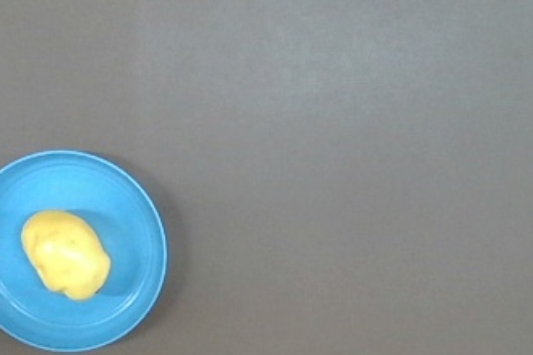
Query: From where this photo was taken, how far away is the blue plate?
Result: About 61 centimetres
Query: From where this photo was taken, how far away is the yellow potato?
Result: About 57 centimetres
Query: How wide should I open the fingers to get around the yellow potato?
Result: About 6 centimetres
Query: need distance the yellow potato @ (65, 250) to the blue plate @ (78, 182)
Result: About 7 centimetres
